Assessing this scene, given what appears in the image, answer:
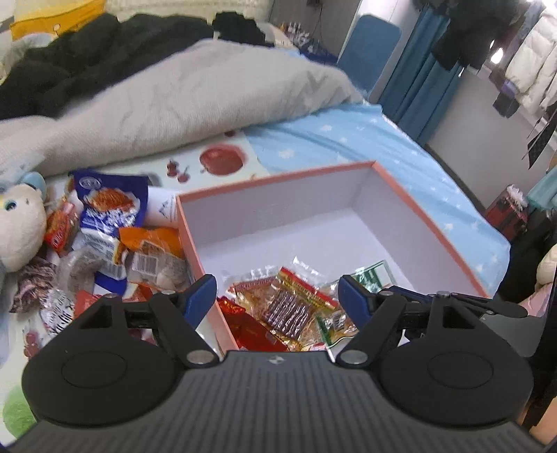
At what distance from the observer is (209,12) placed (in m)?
1.280

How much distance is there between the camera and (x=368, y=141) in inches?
28.15

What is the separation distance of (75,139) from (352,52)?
5.919 feet

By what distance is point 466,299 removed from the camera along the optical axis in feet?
0.621

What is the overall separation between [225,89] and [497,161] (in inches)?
86.72

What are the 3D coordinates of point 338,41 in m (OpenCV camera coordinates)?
(0.452, -1.315, 1.571)

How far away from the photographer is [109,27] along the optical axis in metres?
0.472

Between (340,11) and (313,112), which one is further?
(340,11)

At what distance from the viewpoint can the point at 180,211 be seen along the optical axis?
0.882ft

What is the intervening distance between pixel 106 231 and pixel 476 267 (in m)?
0.748

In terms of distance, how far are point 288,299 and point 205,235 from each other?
0.147 m

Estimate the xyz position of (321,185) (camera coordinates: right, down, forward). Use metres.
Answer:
(0.070, -0.052, 0.411)

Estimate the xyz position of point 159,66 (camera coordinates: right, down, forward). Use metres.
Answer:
(-0.303, -0.390, 0.534)

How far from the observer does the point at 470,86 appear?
1.525 m

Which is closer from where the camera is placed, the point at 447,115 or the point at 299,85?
the point at 299,85

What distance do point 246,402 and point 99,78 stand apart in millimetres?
676

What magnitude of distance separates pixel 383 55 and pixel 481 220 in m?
1.287

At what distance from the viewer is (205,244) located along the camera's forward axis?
37.7 cm

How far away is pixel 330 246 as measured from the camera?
1.441 feet

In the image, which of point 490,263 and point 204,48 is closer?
point 490,263

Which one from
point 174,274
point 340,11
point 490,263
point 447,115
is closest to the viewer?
point 174,274

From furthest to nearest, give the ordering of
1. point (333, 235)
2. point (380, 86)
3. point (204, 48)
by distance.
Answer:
point (380, 86) > point (204, 48) > point (333, 235)

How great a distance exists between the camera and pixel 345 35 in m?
1.499
